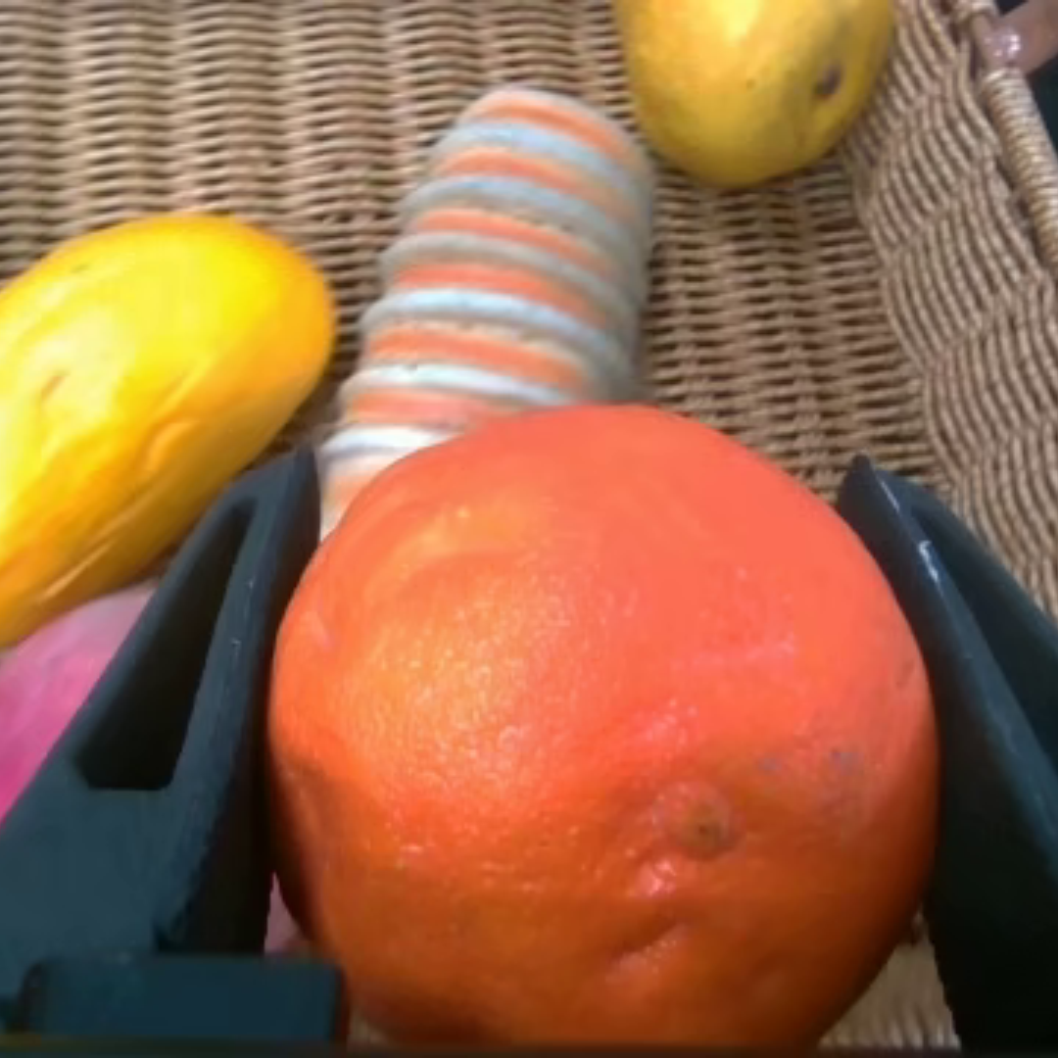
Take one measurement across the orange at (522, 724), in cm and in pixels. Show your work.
Physical size ≈ 6.2 cm
Opposite edges: (271, 724), (933, 724)
Apparent size = 933 − 271 = 662 px
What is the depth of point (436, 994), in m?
0.079
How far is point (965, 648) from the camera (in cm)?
9.3
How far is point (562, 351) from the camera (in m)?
0.207
